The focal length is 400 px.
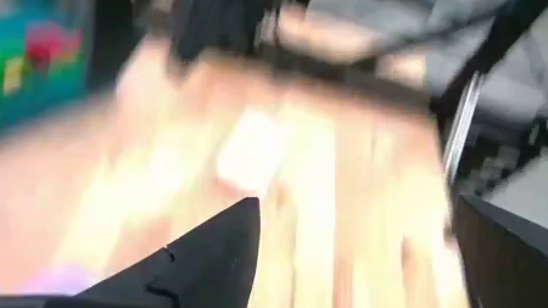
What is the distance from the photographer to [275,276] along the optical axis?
0.439m

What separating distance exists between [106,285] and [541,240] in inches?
3.04

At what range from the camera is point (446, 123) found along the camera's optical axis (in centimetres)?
65.9

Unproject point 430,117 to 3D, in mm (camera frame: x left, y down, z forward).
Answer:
(-278, -65, 671)

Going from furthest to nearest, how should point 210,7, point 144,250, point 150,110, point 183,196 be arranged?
point 150,110, point 183,196, point 144,250, point 210,7

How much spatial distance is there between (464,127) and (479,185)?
0.246 metres

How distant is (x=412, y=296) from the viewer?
0.467 m

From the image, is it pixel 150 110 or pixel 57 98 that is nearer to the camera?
pixel 57 98

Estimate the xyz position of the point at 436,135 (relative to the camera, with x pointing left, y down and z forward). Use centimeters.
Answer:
(-27.9, -3.1, 65.0)

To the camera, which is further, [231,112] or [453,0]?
[453,0]

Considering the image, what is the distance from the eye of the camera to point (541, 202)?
190.5cm

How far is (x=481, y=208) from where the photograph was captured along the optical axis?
88mm

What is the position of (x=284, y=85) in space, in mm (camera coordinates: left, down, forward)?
(-18, -107, 617)

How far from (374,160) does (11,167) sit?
44.3 centimetres

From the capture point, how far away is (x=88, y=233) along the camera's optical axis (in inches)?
16.48

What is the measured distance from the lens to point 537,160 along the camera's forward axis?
705 mm

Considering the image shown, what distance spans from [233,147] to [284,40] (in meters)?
0.238

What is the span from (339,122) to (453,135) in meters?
0.190

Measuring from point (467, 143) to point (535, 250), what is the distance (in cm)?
70.3

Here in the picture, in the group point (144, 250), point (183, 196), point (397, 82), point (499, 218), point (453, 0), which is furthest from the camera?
point (453, 0)

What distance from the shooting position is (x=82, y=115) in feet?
1.621

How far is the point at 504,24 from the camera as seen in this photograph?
51.0cm
